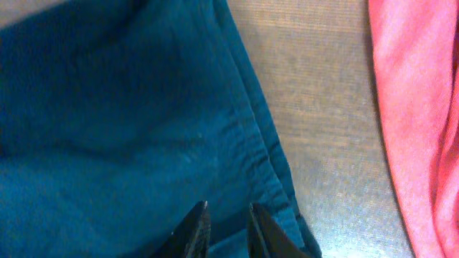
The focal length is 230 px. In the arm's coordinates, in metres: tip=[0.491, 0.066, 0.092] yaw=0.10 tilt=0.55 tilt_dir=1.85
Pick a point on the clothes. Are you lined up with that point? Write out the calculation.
Clothes: at (107, 129)
Where the gripper would land: (241, 183)
Gap right in the picture ~ -0.125 m
Gap up in the picture ~ 0.047 m
Picture right, in the arm's axes = (cos(yaw), sin(yaw)) = (cos(0.10), sin(0.10)) = (0.995, 0.100)
Picture up, in the arm's axes = (-sin(yaw), cos(yaw)) = (-0.100, 0.995)
Move = gap right * picture right + gap up * picture up = -0.125 * (0.995, 0.100) + 0.047 * (-0.100, 0.995) = (-0.129, 0.034) m
Target = tip + move = (0.491, 0.066) + (-0.129, 0.034) = (0.362, 0.100) m
Length of the move = sqrt((-0.129)**2 + 0.034**2) = 0.133 m
Lined up (within 0.02 m)? 0.133 >= 0.02, so no
